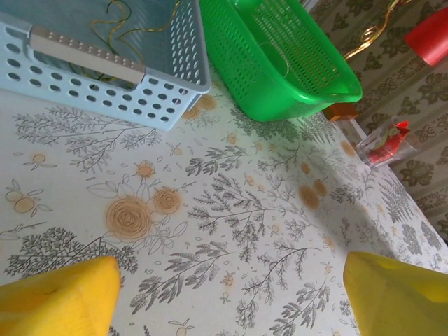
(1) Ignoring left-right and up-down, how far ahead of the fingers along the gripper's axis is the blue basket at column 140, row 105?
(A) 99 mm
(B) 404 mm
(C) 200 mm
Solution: C
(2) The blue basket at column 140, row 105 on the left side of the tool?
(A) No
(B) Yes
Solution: B
